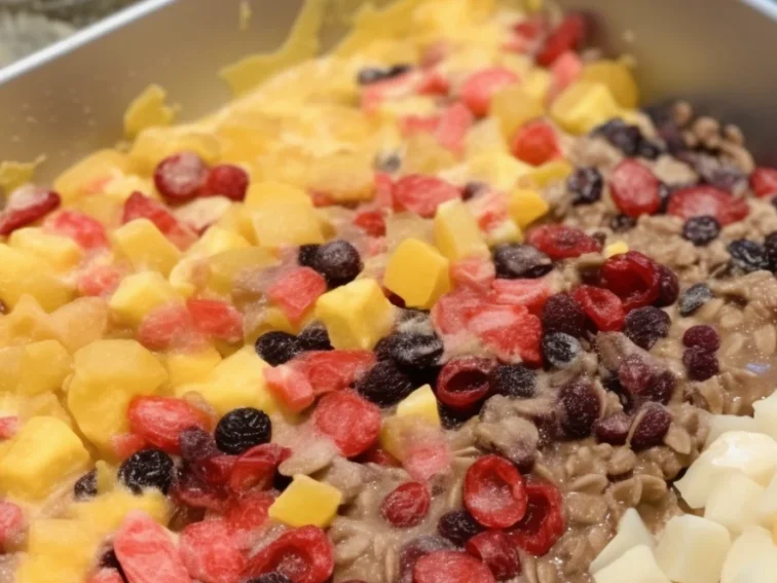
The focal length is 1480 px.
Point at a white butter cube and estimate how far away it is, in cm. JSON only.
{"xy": [730, 459], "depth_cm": 28.3}
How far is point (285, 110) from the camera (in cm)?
37.6
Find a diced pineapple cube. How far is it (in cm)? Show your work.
Location: (356, 314)
Edge pixels: (315, 313), (397, 313)
Apparent size = 397 - 315 = 82 px
Actual size ~ 1.7 cm
Distance = focal length * actual size / apparent size = 1480 * 1.7 / 82 = 30.7 cm
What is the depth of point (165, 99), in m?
0.367
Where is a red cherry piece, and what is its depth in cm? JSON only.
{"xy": [152, 562], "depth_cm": 27.4}
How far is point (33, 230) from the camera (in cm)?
32.7
